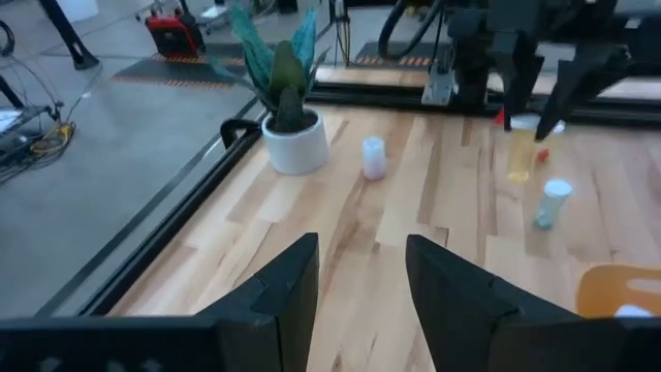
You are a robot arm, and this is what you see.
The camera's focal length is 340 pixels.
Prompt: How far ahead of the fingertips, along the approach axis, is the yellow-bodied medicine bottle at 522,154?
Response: ~22.4 cm.

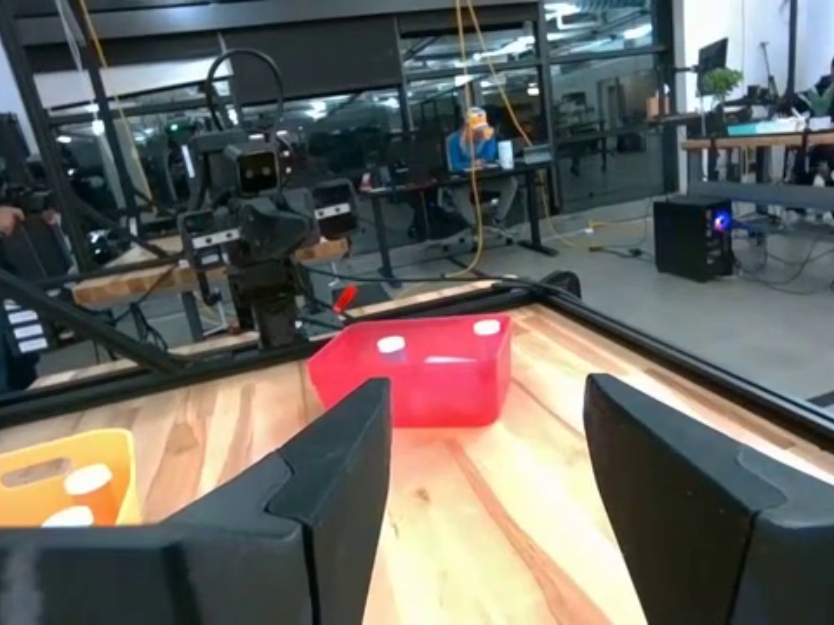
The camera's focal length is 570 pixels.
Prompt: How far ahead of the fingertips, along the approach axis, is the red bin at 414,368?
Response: ~35.4 cm.

